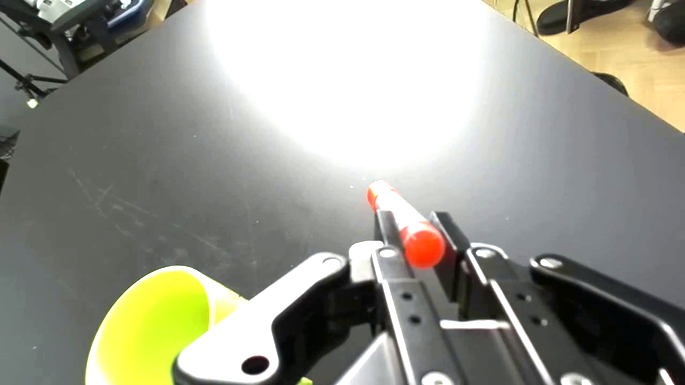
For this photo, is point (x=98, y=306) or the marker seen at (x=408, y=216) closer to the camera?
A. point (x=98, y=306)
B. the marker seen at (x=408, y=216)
B

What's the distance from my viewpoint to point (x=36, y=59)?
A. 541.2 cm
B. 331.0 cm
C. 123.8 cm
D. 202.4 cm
D

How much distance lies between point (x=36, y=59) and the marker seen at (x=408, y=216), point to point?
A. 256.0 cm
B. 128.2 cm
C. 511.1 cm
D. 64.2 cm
A

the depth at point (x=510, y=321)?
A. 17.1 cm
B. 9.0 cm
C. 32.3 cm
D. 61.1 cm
B

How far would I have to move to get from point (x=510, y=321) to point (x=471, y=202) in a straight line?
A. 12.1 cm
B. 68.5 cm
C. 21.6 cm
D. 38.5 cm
C

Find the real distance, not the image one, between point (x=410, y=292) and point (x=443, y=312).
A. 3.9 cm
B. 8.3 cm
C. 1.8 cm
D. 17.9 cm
D

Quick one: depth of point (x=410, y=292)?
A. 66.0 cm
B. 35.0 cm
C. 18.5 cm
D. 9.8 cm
D

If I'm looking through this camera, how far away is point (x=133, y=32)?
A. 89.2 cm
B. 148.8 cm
B

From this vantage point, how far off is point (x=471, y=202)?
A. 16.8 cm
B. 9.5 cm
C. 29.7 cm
C

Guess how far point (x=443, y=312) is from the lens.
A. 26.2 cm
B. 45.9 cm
A

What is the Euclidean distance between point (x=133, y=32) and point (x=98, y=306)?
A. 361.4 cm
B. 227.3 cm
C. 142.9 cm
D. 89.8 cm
C

